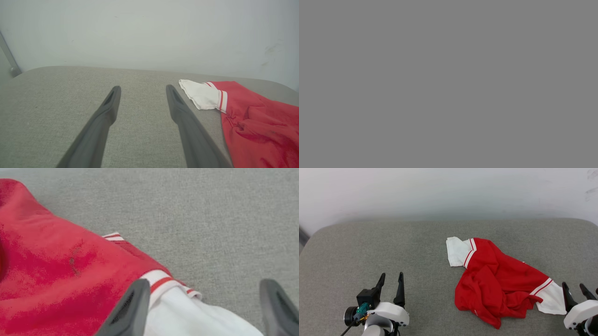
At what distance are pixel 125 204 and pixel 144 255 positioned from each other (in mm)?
87

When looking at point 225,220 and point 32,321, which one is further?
point 225,220

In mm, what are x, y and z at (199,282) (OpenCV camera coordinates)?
(39, 23, 215)

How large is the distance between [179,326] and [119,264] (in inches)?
2.10

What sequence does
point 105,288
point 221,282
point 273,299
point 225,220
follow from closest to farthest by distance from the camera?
point 273,299 → point 105,288 → point 221,282 → point 225,220

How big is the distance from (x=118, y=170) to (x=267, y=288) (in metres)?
0.31

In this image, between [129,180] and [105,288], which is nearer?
[105,288]

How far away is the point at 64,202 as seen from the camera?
1.088 ft

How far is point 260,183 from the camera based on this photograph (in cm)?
28.7

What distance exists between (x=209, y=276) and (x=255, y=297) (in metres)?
0.04

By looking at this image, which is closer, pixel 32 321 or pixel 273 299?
pixel 273 299

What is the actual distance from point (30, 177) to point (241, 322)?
1.173 ft

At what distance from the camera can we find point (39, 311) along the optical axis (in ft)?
0.61

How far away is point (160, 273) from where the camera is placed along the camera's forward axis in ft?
0.55

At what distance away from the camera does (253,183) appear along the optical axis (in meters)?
0.29

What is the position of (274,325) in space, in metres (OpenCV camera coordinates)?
(0.038, 0.023, 0.080)

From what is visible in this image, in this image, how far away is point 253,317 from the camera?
186 millimetres

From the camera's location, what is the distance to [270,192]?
0.27 meters

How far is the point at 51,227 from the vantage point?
222mm

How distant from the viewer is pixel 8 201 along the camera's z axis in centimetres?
27.4

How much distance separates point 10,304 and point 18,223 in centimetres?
6.9

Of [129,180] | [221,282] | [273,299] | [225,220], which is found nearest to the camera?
[273,299]

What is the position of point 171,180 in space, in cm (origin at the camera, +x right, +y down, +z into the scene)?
(2.6, -8.1, 32.3)
